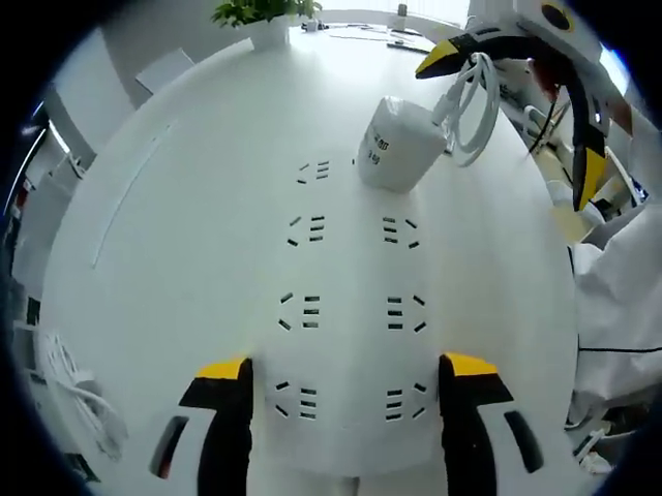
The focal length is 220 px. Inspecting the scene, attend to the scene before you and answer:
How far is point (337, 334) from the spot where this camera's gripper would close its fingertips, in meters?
0.034

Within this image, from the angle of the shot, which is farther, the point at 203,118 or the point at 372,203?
the point at 203,118

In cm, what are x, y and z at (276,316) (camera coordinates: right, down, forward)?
(-3.1, 2.9, 10.2)

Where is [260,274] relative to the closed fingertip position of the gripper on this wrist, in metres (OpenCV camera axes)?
(-0.050, -0.039, 0.014)

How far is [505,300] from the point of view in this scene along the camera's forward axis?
0.410 feet

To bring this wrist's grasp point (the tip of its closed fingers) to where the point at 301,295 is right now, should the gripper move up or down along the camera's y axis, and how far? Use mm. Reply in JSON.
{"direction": "up", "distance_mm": 32}

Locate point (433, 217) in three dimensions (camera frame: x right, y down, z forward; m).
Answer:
(0.070, -0.030, 0.152)

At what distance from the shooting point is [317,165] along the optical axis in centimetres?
13.7

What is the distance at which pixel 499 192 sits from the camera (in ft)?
0.537

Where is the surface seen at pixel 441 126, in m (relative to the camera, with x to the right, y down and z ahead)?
(0.051, -0.067, 0.088)

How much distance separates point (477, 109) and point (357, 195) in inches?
12.06

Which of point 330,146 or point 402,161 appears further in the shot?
point 330,146

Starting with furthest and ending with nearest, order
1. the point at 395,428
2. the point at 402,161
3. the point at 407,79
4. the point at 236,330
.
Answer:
the point at 407,79 → the point at 236,330 → the point at 402,161 → the point at 395,428

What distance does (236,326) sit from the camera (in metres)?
0.124

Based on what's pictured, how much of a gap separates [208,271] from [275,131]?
6.28 inches

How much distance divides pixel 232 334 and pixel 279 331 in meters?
0.048

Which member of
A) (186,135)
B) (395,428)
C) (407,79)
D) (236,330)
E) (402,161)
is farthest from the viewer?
(407,79)

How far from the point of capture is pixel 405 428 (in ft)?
0.251

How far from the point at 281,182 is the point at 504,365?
221mm

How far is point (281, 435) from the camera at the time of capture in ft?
0.256

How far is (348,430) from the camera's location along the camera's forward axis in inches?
2.99

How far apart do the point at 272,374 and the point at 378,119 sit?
0.446ft

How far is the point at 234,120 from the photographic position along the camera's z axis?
0.722ft

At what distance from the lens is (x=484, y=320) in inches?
4.75

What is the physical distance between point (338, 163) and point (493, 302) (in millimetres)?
145

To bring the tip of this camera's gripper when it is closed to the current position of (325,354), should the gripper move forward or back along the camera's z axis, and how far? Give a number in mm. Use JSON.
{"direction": "back", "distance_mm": 33}
